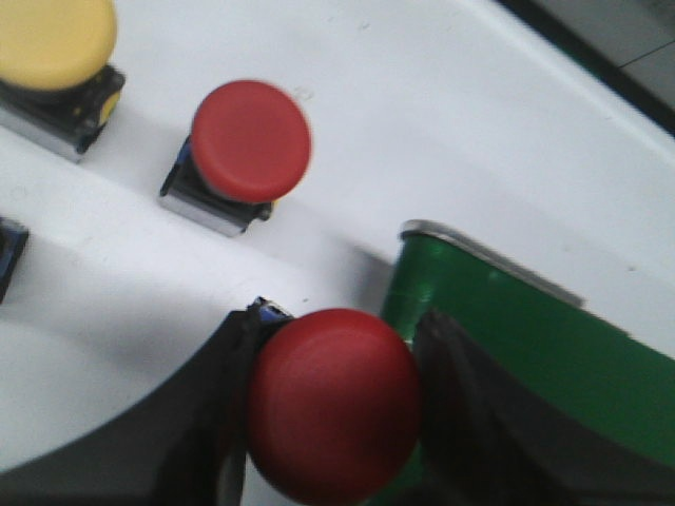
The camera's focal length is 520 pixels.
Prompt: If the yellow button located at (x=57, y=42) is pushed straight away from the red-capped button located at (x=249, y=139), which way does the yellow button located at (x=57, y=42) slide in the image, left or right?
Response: Left

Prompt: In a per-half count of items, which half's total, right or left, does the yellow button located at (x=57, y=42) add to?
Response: Left

